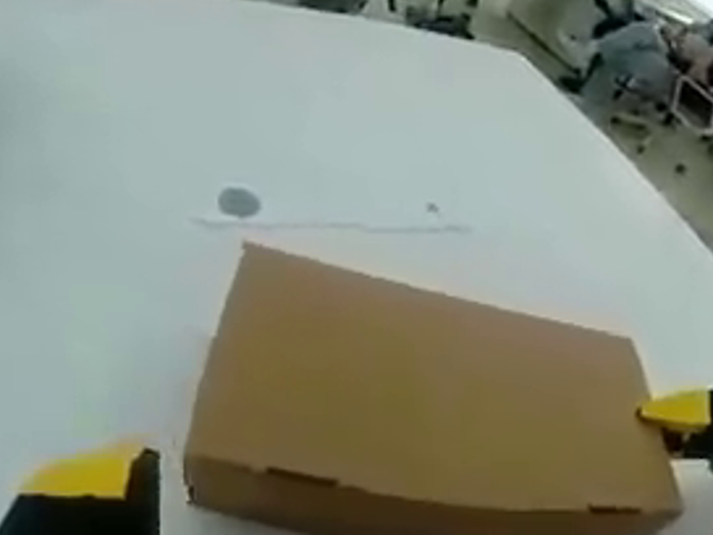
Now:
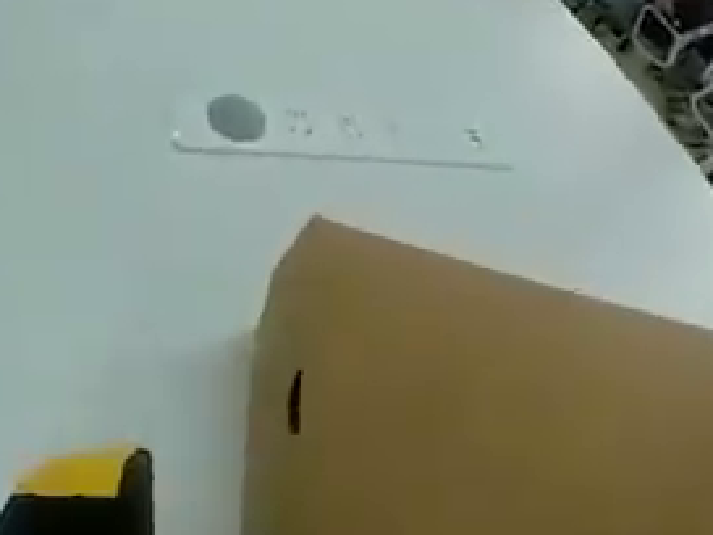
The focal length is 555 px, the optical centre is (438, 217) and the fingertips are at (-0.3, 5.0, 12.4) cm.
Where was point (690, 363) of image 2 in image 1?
[572, 356]
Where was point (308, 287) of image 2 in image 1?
[243, 305]
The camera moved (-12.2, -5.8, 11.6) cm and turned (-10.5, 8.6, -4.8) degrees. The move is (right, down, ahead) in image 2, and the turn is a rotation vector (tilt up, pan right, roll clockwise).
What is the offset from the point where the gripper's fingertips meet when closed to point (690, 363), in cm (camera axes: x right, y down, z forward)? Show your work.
In image 1: (572, 356)
Lens distortion: too large to triangulate
Estimated depth ≈ 27.3 cm
Right of the camera ≈ 13.8 cm
Down from the camera ≈ 8.0 cm
Offset = (right, down, depth) − fingertips = (13.8, 8.0, 27.3) − (-0.3, 5.0, 12.4) = (14.1, 3.0, 14.9) cm
Between the fingers? no
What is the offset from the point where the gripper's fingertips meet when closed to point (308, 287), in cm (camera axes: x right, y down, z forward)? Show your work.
In image 1: (243, 305)
Lens distortion: too large to triangulate
Estimated depth ≈ 18.2 cm
Right of the camera ≈ -4.4 cm
Down from the camera ≈ 2.4 cm
Offset = (right, down, depth) − fingertips = (-4.4, 2.4, 18.2) − (-0.3, 5.0, 12.4) = (-4.1, -2.6, 5.8) cm
Between the fingers? no
